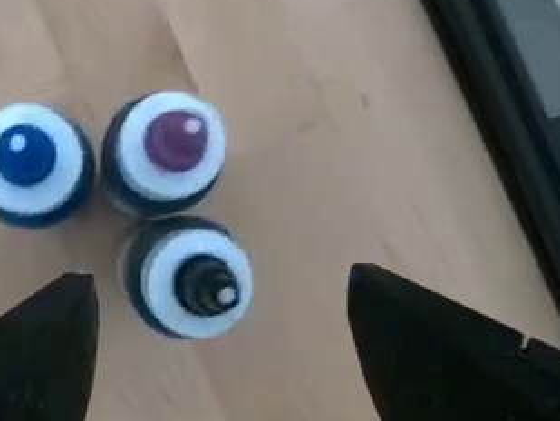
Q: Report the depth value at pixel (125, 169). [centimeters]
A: Depth: 14 centimeters.
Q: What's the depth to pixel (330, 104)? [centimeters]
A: That's 27 centimeters.
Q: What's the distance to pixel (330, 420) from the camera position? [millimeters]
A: It's about 263 millimeters away.
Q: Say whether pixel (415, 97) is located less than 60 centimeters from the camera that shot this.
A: Yes.
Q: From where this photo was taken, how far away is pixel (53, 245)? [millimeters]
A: Pixel (53, 245) sits about 227 millimeters away.
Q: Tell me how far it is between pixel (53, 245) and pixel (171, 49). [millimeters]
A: Roughly 99 millimeters in a straight line.
